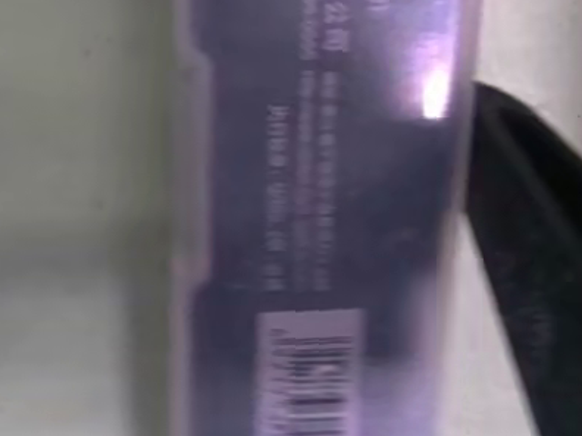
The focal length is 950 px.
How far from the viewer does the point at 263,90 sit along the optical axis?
0.109 m

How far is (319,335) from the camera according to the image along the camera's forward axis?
0.122 m

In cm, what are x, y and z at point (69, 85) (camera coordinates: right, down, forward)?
(-2.8, -1.7, 11.8)

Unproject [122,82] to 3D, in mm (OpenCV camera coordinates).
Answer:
(-22, -17, 119)

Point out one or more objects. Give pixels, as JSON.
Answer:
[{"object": "clear plastic case", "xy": [329, 85]}]

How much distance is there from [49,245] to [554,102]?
7.0 centimetres

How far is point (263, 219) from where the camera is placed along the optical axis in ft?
0.377

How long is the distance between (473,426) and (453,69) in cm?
6.1

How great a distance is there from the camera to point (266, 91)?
109 mm

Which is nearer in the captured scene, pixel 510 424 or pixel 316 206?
pixel 316 206

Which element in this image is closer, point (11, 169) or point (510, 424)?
point (11, 169)

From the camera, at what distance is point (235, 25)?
0.346 ft

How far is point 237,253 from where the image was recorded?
116 mm

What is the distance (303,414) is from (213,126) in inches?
1.59

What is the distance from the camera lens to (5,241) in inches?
4.89

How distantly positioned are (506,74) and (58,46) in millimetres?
58

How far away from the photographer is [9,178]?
0.397 ft
